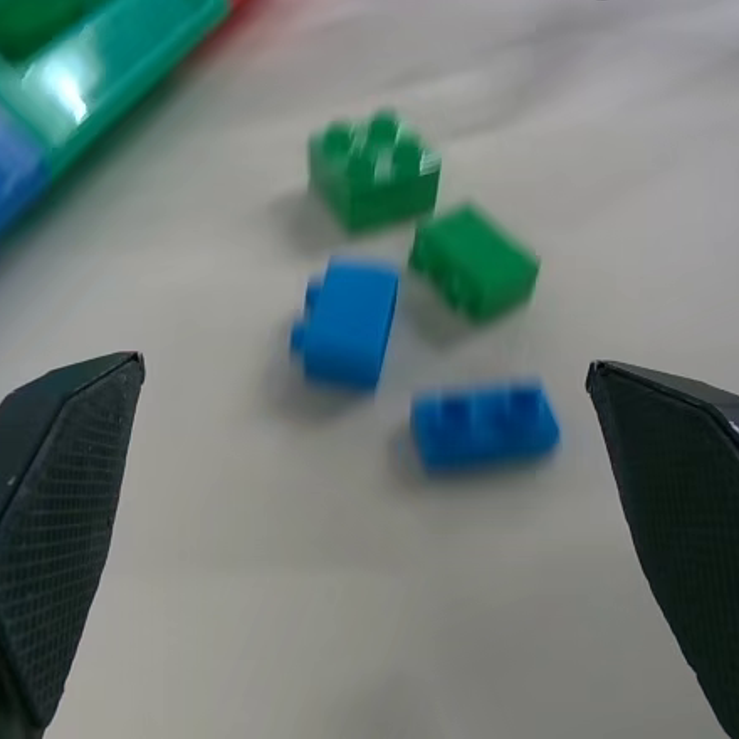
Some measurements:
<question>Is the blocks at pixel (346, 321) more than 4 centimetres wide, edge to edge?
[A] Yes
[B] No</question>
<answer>B</answer>
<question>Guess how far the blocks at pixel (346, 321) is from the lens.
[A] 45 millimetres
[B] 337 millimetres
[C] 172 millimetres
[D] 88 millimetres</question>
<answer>C</answer>
